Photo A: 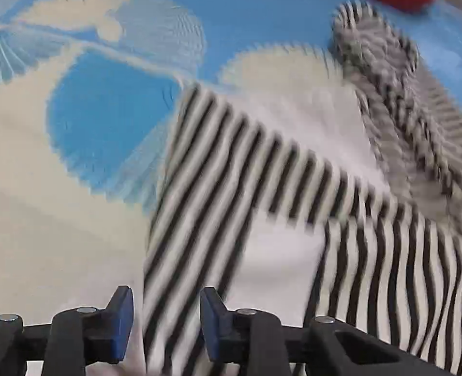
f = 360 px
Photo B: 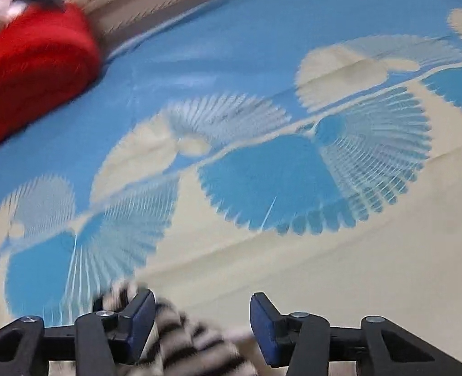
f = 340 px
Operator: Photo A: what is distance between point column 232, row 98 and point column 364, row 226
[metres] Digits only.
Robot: 0.167
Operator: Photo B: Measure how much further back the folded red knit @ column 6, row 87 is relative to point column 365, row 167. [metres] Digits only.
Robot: 0.330
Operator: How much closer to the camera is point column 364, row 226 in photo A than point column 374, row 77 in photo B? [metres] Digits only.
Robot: 0.127
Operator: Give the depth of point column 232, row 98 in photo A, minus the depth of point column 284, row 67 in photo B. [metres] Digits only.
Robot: -0.154
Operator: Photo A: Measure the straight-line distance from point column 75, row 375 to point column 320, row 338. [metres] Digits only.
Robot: 0.062
